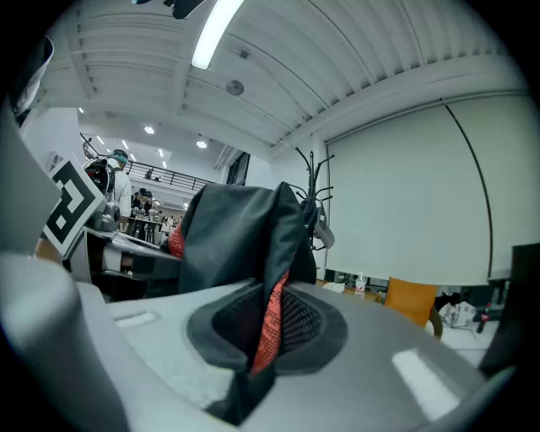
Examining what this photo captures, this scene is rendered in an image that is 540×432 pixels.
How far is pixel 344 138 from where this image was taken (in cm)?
152.5

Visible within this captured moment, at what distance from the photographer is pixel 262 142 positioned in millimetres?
2427

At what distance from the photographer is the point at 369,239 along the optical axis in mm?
1122

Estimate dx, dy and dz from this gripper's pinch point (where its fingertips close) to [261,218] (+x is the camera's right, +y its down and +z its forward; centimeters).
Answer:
(-0.1, -5.0, 0.2)

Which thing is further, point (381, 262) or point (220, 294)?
point (381, 262)

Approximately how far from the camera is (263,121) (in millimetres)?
1902

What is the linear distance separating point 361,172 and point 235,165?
241.40 inches

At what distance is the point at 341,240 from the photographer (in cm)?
139.4

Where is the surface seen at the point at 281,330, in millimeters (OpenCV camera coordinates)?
(8, 87, 76)

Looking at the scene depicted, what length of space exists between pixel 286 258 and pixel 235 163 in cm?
708.3

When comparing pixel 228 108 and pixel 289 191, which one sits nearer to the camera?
pixel 289 191

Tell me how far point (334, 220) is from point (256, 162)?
257.1 centimetres

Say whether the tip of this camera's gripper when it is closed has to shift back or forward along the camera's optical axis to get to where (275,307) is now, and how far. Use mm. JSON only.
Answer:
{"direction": "back", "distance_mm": 25}

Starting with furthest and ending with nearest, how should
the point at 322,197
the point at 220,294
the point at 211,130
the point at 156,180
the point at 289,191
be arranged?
the point at 156,180, the point at 211,130, the point at 322,197, the point at 289,191, the point at 220,294

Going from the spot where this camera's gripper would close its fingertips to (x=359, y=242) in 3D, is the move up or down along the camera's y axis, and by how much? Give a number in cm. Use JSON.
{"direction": "down", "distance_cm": 24.7}

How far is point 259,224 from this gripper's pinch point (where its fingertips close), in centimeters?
4.6

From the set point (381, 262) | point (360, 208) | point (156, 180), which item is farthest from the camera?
point (156, 180)

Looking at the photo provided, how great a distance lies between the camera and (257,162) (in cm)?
322.8

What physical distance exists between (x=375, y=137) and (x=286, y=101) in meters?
1.31

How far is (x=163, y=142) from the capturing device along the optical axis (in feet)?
13.49

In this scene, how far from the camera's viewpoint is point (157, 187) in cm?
483.9

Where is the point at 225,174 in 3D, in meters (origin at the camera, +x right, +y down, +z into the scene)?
(-2.434, -2.208, 6.476)

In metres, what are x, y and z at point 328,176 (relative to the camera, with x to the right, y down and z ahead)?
(0.827, -0.550, 1.691)

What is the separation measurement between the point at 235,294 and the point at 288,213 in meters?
0.07

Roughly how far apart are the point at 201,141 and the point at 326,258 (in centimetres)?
647.7

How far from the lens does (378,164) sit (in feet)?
3.71

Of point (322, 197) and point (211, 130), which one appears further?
point (211, 130)
